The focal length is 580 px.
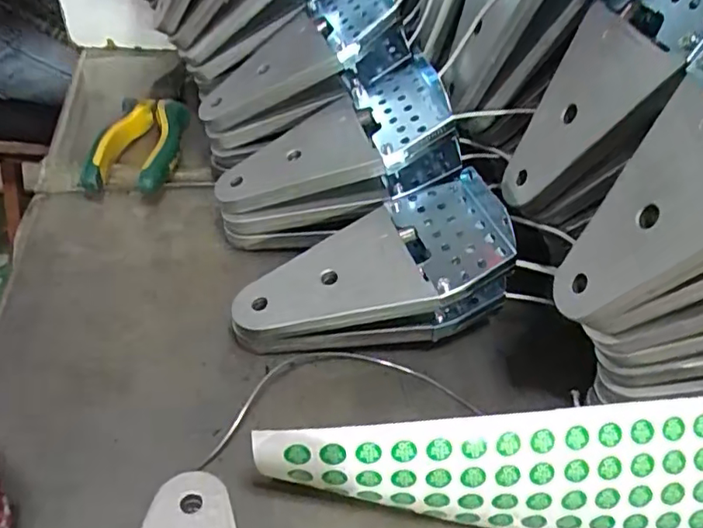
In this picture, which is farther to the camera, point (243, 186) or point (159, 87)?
point (159, 87)

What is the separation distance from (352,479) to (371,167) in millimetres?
160

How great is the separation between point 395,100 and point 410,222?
0.08m

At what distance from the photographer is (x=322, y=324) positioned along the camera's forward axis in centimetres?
27.8

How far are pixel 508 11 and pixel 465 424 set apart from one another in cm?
19.2

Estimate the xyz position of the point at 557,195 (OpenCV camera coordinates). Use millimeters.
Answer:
(97, -32, 273)

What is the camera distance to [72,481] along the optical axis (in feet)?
0.80

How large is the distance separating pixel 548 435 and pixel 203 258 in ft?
0.71

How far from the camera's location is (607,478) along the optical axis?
22.1 centimetres

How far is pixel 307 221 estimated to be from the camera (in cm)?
33.3

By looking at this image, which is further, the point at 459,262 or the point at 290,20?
the point at 290,20

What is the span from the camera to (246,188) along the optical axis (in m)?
0.33

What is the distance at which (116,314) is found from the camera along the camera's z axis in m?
0.31

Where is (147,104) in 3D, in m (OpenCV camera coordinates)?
(-0.149, -0.116, 0.424)

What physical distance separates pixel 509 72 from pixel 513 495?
20.4 centimetres

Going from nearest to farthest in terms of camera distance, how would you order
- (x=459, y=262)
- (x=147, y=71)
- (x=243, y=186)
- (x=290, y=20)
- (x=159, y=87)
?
(x=459, y=262) < (x=243, y=186) < (x=290, y=20) < (x=159, y=87) < (x=147, y=71)

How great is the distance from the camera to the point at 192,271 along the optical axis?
13.34 inches

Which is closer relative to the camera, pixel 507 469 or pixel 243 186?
pixel 507 469

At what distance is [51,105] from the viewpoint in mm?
889

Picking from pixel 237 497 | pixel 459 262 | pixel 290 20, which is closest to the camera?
pixel 237 497

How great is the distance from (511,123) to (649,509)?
0.660 ft

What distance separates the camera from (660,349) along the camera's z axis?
0.784 ft

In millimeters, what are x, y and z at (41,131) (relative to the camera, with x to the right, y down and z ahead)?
(-480, -205, 901)
